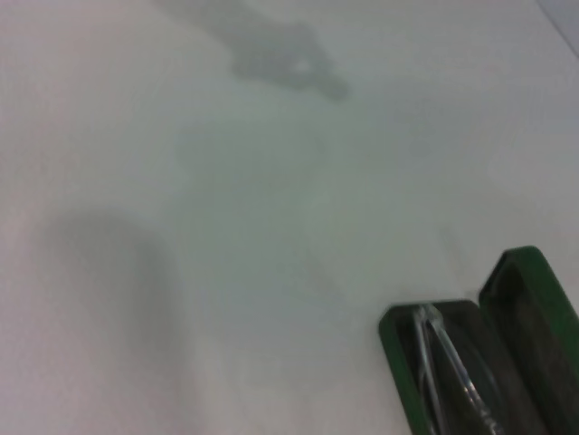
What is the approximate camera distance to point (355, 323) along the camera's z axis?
32.0 cm

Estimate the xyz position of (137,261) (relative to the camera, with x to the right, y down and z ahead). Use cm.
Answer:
(-8.8, 2.4, 30.6)

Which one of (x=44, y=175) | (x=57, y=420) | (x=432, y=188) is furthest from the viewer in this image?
(x=432, y=188)

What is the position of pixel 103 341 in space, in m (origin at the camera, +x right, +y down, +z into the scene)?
(-0.096, 0.061, 0.275)

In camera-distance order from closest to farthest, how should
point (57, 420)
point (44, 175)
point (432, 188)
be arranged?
point (57, 420), point (44, 175), point (432, 188)

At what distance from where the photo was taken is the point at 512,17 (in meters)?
0.630

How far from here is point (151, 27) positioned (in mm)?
435

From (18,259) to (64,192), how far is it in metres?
0.049

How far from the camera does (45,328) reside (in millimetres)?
271

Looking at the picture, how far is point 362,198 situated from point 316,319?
108mm

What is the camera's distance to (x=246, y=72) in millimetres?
434

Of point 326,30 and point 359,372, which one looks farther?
point 326,30

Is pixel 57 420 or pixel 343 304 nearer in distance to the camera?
pixel 57 420

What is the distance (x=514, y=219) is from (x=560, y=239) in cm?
3.8

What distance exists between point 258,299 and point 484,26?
0.442 m

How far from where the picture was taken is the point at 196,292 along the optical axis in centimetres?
30.4

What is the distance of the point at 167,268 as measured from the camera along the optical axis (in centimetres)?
30.8

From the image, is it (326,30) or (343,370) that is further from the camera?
(326,30)

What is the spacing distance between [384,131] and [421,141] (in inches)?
1.26

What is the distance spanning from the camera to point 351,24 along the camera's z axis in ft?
1.709

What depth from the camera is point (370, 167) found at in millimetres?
408

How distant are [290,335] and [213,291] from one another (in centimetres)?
5.0

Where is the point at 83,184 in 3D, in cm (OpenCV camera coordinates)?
(-12.5, -2.0, 32.6)
